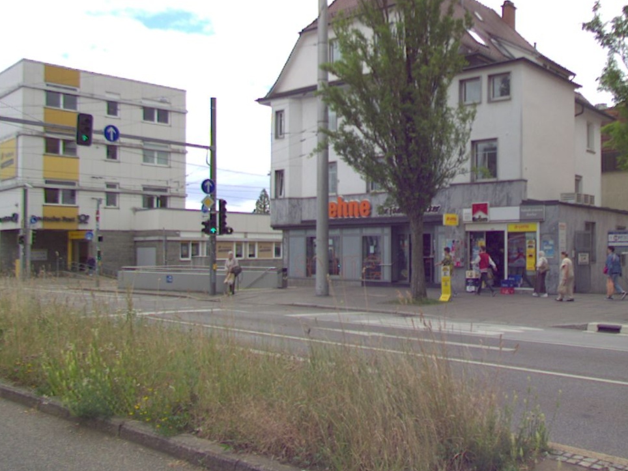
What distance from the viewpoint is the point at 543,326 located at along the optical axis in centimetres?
1463

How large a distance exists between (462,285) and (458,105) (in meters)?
6.77

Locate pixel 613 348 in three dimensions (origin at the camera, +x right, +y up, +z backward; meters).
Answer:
(5.06, -1.86, -10.46)

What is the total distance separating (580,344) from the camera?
35.9 feet

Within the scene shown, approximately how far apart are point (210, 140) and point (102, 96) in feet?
93.7

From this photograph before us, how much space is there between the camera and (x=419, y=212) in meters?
20.2

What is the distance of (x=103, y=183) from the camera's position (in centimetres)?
5158

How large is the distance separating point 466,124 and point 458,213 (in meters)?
5.56

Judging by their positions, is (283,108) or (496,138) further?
(283,108)

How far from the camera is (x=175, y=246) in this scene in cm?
5109

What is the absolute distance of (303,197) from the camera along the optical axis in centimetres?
3242

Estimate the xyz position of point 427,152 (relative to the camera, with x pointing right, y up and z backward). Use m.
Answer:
(3.51, 2.49, -19.76)

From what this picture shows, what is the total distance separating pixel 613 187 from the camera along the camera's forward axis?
1621 inches

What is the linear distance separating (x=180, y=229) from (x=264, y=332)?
39.5 m

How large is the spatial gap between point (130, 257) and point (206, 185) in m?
28.5

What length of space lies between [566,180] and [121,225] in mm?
36668

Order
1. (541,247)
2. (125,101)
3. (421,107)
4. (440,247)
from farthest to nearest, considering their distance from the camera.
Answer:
(125,101) > (440,247) > (541,247) > (421,107)

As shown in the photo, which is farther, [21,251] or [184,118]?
[184,118]

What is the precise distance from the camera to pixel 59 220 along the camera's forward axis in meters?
49.6

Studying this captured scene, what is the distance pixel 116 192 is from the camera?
2064 inches

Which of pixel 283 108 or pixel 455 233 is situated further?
pixel 283 108

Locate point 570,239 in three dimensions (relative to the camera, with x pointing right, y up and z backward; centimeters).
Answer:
(928, -14, -2249)

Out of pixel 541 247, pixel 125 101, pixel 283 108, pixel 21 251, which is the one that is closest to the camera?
pixel 541 247
